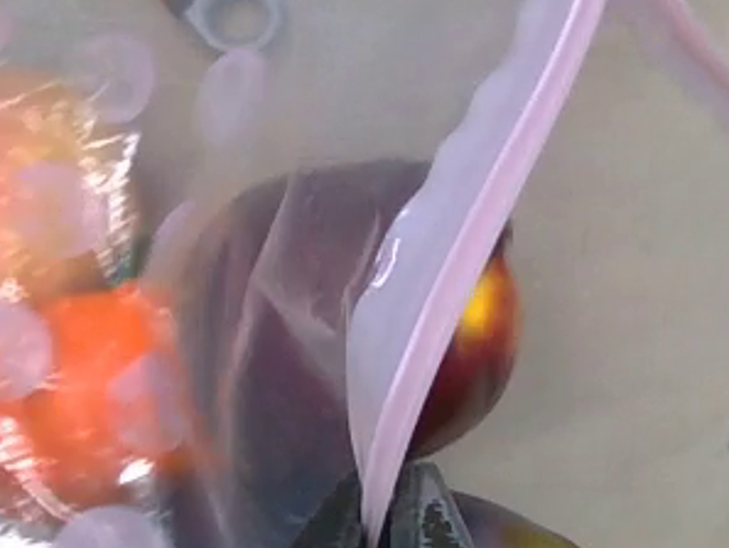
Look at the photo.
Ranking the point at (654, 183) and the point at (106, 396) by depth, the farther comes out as the point at (654, 183).
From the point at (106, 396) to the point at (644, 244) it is 18.6cm.
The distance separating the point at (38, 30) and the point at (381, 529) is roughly 30.1cm.
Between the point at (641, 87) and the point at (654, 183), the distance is 3.6cm.
